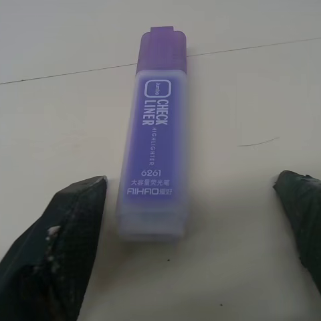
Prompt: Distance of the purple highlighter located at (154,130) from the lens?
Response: about 9.8 cm

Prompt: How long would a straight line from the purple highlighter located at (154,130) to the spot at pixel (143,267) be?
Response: about 4.8 cm

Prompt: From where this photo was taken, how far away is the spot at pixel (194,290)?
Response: about 8.4 cm

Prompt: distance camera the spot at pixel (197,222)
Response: about 9.5 cm

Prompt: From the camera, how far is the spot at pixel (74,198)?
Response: about 7.6 cm

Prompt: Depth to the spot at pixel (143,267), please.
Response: about 8.8 cm

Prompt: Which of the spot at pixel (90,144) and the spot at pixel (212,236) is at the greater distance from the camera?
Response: the spot at pixel (90,144)

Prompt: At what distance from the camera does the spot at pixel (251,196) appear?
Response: about 9.9 cm

